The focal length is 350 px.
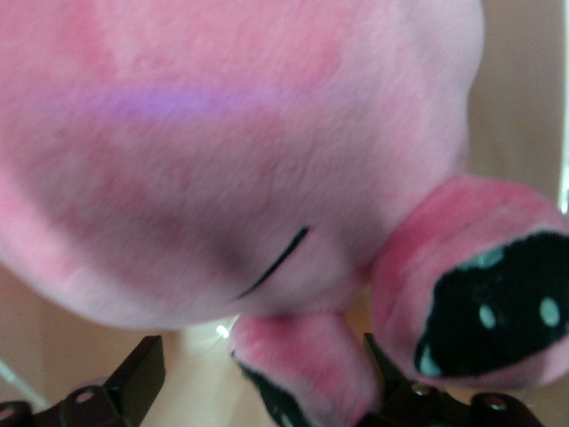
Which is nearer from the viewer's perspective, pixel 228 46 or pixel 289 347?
pixel 228 46

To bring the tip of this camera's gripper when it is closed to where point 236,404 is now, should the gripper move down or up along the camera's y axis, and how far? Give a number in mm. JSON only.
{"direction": "down", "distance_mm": 61}

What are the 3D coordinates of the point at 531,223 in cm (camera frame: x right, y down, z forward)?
(6.2, 0.2, 8.7)

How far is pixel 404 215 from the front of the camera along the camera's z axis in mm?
97

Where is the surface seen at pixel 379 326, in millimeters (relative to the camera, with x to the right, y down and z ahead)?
(27, 32, 99)

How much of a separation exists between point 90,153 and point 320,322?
8.2 cm

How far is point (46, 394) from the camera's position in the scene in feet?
0.672

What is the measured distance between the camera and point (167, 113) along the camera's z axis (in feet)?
0.278

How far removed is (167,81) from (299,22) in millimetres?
35

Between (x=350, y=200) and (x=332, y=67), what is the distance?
0.034m

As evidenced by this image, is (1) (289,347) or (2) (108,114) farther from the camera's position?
(1) (289,347)

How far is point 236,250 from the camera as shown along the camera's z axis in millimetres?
99

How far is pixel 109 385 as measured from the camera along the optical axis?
11.3cm

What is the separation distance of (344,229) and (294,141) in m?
0.029

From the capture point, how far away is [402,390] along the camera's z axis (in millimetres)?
106

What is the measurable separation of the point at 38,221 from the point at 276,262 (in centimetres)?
6.6

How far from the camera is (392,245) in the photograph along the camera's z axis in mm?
98

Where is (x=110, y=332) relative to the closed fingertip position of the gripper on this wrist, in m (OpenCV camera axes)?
(-0.089, 0.007, 0.030)

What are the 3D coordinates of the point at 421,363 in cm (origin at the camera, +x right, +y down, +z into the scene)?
(3.6, 3.9, 9.0)

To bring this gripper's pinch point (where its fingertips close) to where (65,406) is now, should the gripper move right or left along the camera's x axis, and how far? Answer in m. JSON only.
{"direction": "left", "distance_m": 0.054}

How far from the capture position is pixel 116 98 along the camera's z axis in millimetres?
84

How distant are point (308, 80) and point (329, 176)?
0.024 metres

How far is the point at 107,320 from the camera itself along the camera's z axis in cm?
10.6

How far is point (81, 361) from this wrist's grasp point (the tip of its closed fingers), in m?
0.117
